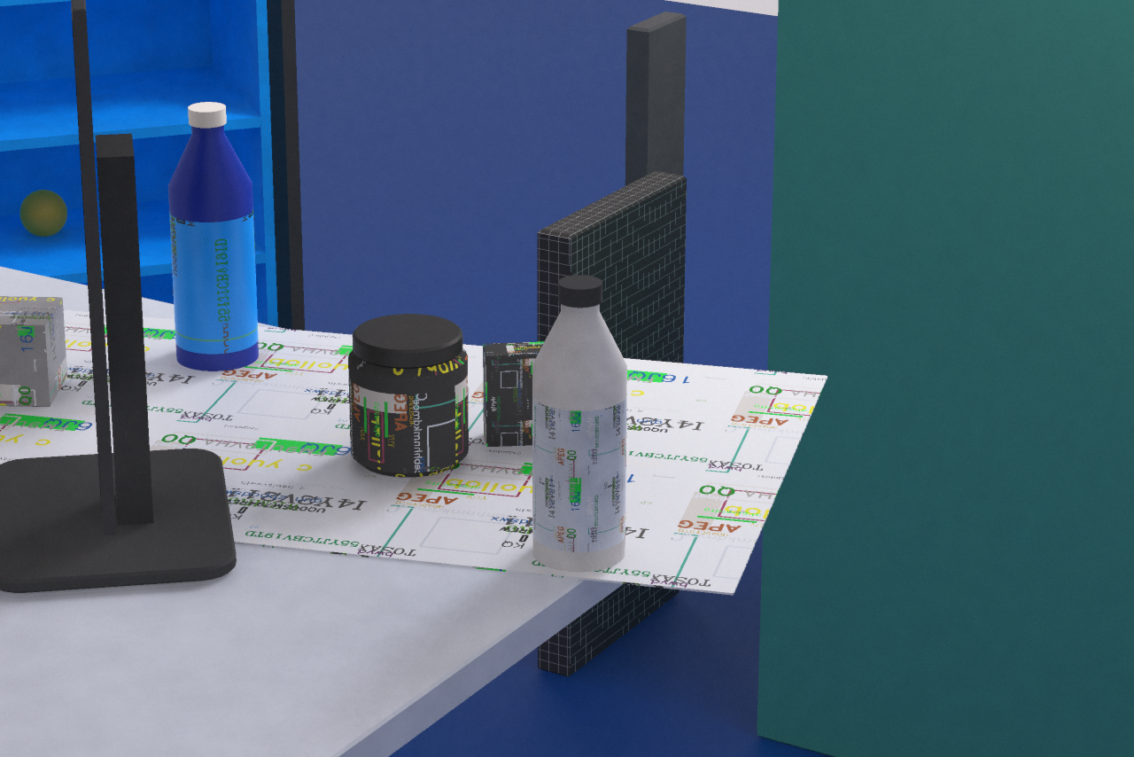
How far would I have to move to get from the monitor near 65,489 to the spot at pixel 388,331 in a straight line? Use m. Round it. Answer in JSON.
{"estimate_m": 0.3}

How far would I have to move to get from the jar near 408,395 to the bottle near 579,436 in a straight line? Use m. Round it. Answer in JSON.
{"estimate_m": 0.2}

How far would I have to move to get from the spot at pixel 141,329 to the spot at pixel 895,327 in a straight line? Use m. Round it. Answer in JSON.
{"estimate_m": 1.5}

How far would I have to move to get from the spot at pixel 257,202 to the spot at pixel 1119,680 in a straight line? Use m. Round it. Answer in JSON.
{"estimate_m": 1.4}

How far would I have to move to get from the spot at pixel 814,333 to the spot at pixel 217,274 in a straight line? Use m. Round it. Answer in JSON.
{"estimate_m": 1.2}

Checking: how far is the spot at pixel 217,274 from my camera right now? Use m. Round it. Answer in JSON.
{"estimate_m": 2.3}

